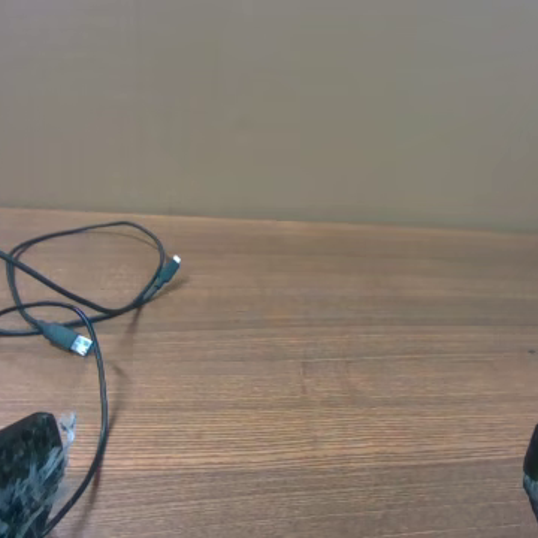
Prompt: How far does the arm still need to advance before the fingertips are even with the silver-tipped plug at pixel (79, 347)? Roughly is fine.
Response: 0.23 m ahead.

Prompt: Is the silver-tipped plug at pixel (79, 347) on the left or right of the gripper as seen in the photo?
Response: I'm going with left.

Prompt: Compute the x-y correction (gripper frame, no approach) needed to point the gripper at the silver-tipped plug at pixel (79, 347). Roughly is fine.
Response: Move 0.17 m left and 0.14 m down.

